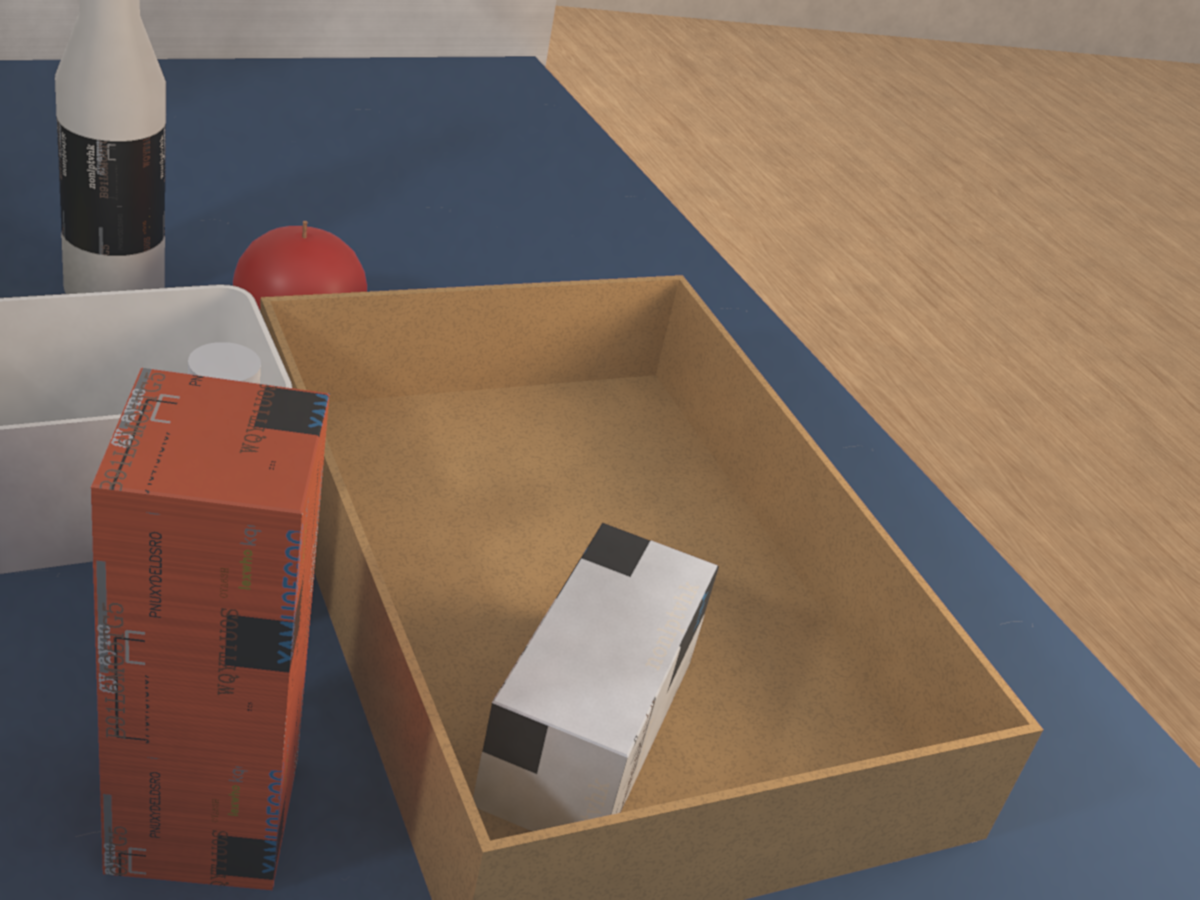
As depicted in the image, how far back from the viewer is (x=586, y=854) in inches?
22.18

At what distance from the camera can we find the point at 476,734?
676mm

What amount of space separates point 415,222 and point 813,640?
45.8cm

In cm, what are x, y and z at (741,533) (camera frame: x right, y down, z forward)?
(8.0, 4.7, 83.1)

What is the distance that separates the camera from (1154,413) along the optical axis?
2.273 meters

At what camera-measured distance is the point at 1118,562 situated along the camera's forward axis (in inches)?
76.54

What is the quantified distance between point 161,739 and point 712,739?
0.887 ft

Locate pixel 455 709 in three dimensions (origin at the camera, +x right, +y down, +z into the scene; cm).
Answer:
(-6.8, 12.1, 68.6)

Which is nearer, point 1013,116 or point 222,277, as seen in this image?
point 222,277

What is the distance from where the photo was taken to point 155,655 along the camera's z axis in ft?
1.685

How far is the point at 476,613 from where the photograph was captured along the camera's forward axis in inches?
29.13

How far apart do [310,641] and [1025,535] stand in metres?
1.433

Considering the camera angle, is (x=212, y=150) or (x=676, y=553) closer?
(x=676, y=553)

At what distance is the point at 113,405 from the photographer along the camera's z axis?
80.0 cm

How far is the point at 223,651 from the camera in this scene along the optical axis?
513 mm

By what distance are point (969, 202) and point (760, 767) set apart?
7.432ft

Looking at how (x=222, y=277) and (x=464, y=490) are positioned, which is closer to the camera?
(x=464, y=490)
